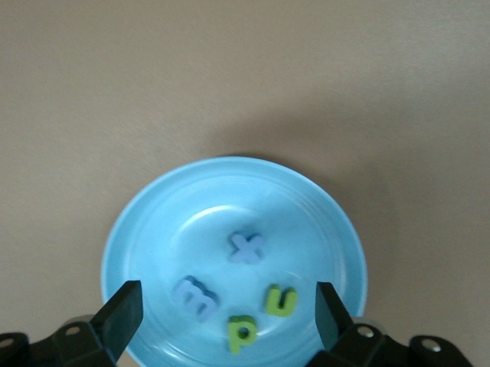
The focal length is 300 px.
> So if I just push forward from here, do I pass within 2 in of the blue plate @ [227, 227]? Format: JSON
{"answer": true}
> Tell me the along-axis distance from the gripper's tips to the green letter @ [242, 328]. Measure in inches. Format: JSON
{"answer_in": 3.2}
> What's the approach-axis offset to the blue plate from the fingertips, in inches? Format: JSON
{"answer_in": 3.0}
